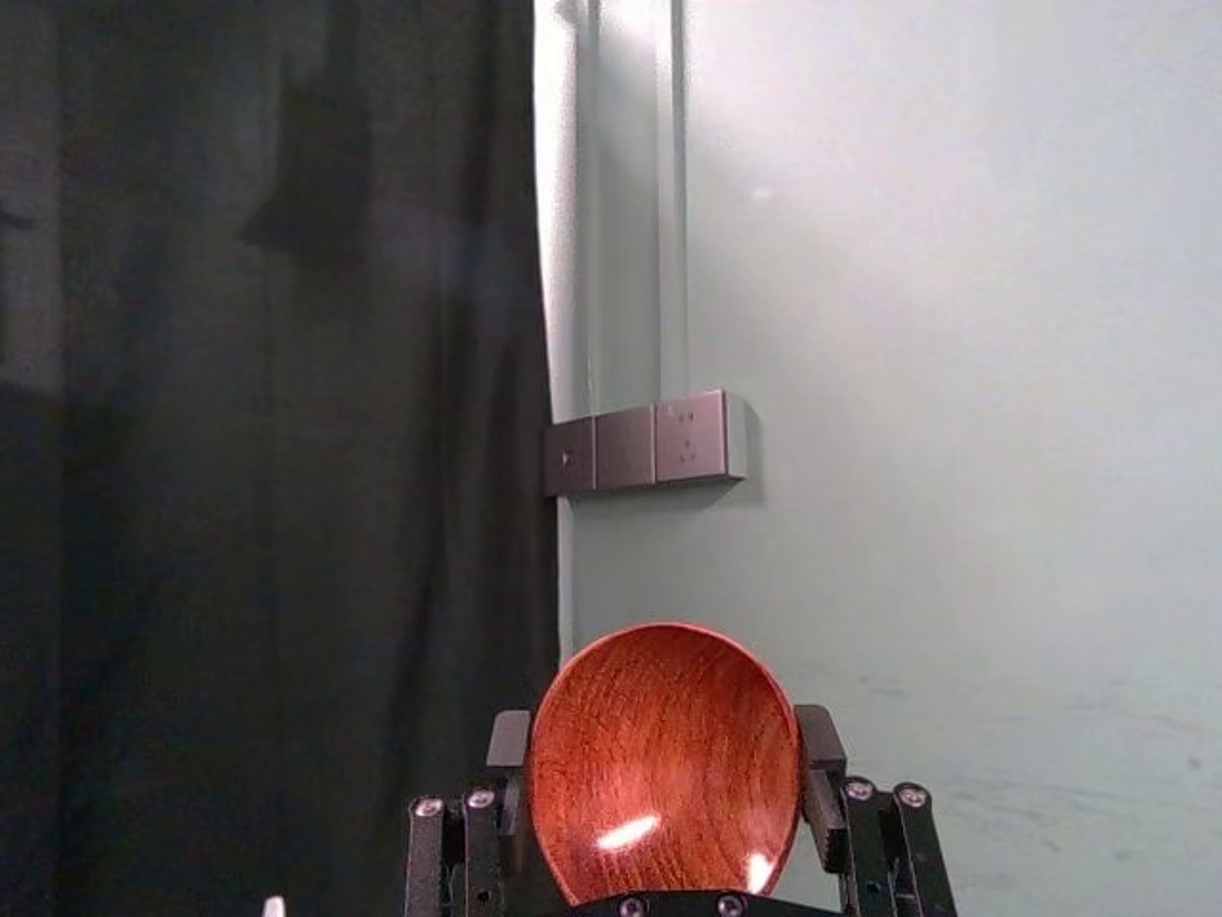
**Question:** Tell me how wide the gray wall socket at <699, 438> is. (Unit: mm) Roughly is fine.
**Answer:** 84 mm

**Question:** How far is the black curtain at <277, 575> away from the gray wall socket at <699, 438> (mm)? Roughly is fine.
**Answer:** 456 mm

